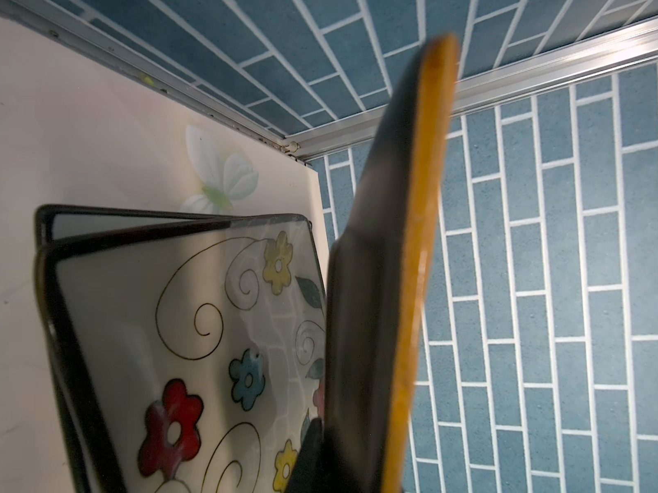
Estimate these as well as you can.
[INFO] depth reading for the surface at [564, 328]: 14 in
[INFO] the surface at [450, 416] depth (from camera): 16 in
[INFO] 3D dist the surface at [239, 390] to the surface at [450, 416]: 15 in
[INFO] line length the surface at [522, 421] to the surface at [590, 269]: 9 in
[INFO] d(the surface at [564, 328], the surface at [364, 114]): 15 in
